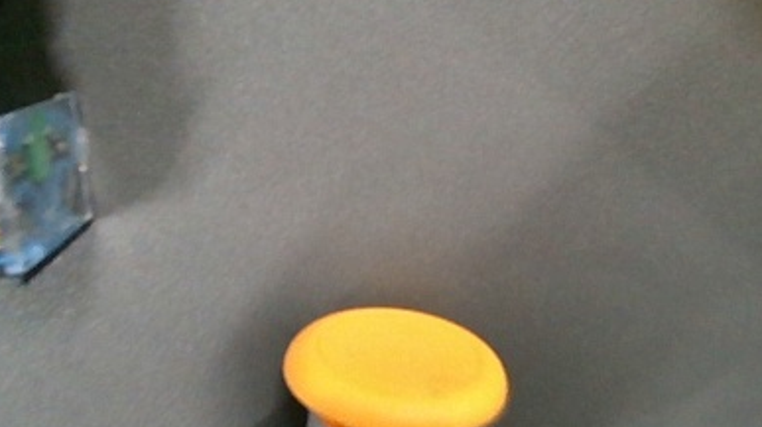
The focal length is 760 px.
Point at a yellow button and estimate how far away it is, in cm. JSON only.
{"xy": [406, 380], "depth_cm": 13.1}
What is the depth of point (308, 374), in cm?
13.1
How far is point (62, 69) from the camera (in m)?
0.135
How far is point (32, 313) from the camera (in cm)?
14.7
